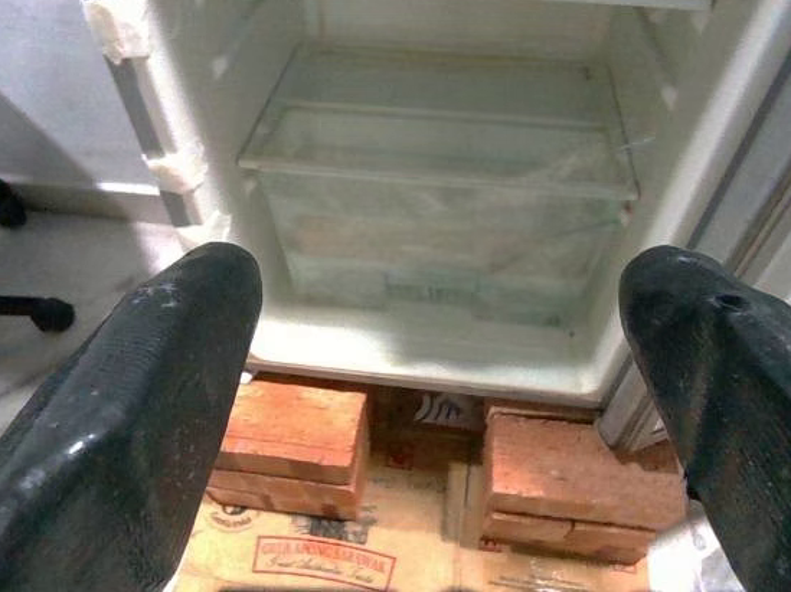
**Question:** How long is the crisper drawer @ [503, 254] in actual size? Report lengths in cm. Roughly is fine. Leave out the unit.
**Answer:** 34

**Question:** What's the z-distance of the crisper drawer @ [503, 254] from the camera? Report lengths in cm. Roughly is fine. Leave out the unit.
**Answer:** 62

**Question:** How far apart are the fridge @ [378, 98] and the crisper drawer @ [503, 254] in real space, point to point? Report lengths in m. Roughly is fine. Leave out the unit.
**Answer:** 0.23

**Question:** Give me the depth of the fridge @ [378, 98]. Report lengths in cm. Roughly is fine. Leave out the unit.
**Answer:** 66

